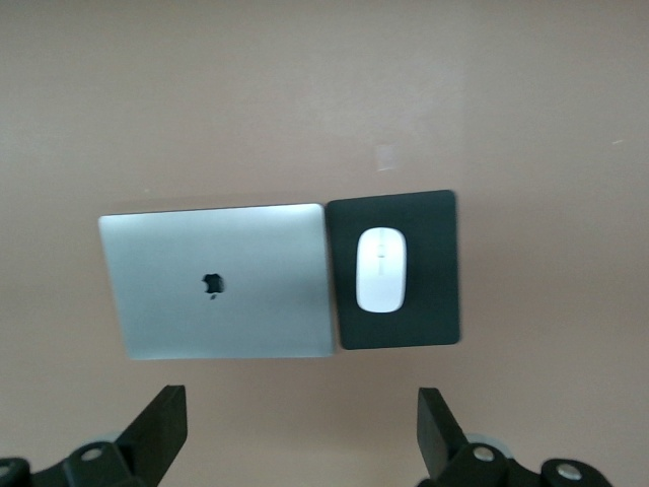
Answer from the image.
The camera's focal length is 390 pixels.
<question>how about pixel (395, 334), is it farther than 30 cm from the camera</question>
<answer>yep</answer>
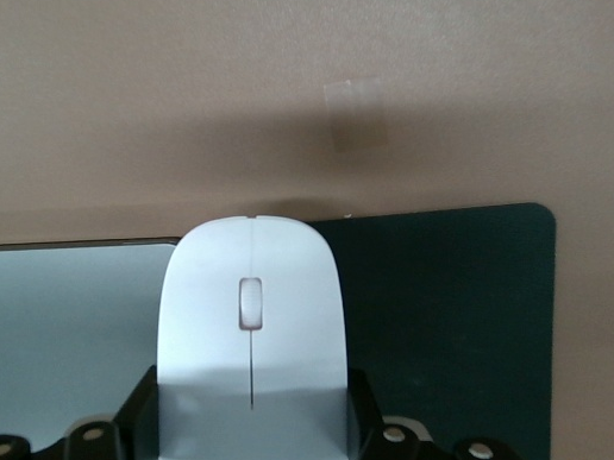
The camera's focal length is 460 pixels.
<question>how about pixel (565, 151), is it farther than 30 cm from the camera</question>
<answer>nope</answer>
